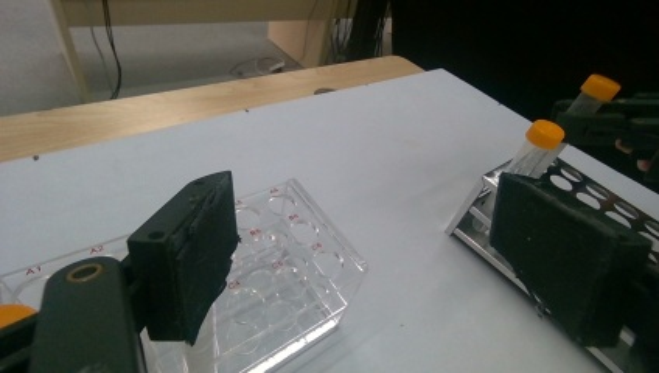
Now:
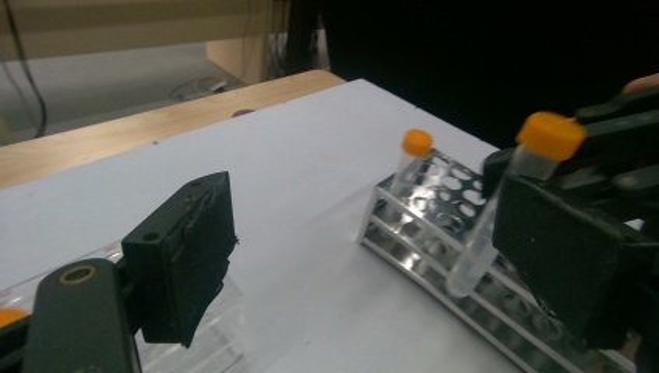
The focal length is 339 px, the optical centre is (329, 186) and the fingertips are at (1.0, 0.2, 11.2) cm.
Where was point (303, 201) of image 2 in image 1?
[390, 184]
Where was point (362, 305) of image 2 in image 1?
[455, 296]
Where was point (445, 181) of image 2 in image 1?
[555, 179]
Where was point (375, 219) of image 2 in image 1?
[474, 211]
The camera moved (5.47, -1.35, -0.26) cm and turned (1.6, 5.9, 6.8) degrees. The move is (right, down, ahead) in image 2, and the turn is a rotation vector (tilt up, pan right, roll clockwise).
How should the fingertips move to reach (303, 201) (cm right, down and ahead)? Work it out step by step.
Match in image 1: (390, 184)
Lens distortion: small
Corrected for the turn = (390, 184) rotated by (-1.6, -5.9, -6.8) degrees = (354, 188)
Shift in x = 354 - 303 = 51 px
Pixels from centre = 354 - 329 = 25 px
Depth = (focal length · move right - pixels from centre · move ahead) / shift = (339 · 5.47 - 25 · (-0.26)) / 51 = (1854.33 - (-6.5)) / 51 = 1860.83 / 51 = 36.5 cm
Right of the camera = (x - centre x) · depth / focal length = (303 - 329) · 36.5 / 339 = -2.8 cm
Down from the camera = (y - centre y) · depth / focal length = (201 - 186) · 36.5 / 339 = 1.6 cm
Offset = (right, down, depth) - fingertips = (-2.8, 1.6, 36.5) - (1.0, 0.2, 11.2) = (-3.8, 1.4, 25.3) cm
Between the fingers? no
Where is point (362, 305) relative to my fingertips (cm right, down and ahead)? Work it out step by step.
Match in image 1: (455, 296)
Lens distortion: small
Corrected for the turn = (455, 296) rotated by (-1.6, -5.9, -6.8) degrees = (430, 289)
Shift in x = 430 - 362 = 68 px
Pixels from centre = 430 - 329 = 101 px
Depth = (focal length · move right - pixels from centre · move ahead) / shift = (339 · 5.47 - 101 · (-0.26)) / 68 = (1854.33 - (-26.26)) / 68 = 1880.59 / 68 = 27.7 cm
Right of the camera = (x - centre x) · depth / focal length = (362 - 329) · 27.7 / 339 = 2.7 cm
Down from the camera = (y - centre y) · depth / focal length = (305 - 186) · 27.7 / 339 = 9.7 cm
Offset = (right, down, depth) - fingertips = (2.7, 9.7, 27.7) - (1.0, 0.2, 11.2) = (1.7, 9.5, 16.5) cm
Between the fingers? no
